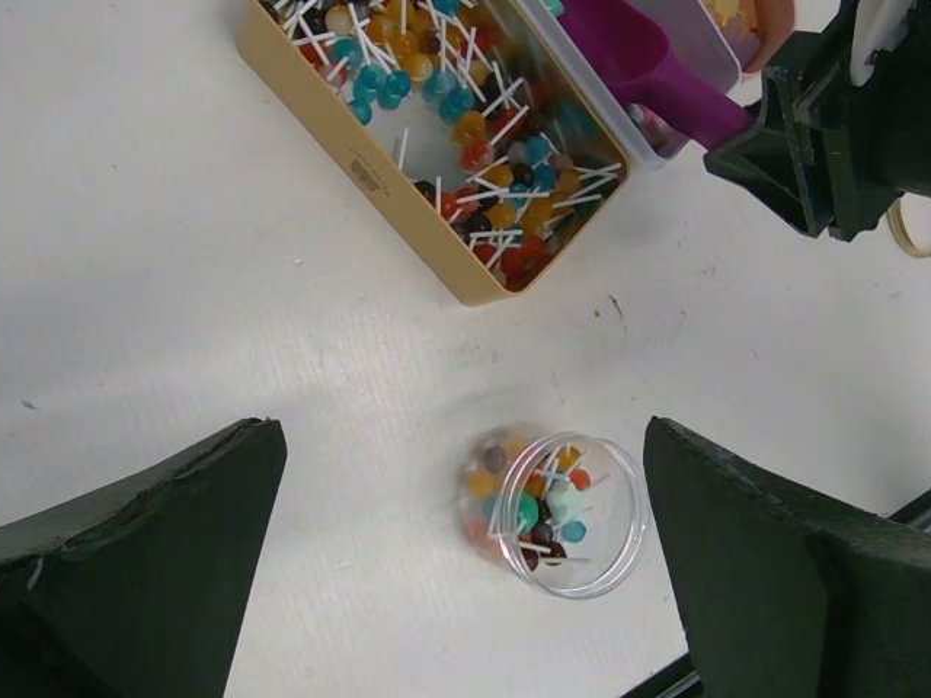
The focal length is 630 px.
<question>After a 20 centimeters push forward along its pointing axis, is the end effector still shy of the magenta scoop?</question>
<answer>Yep</answer>
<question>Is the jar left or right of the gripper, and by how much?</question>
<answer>Right 4.8 centimeters</answer>
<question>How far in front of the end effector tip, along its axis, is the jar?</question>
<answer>7.7 centimeters</answer>
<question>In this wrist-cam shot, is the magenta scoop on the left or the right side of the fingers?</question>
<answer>Right</answer>
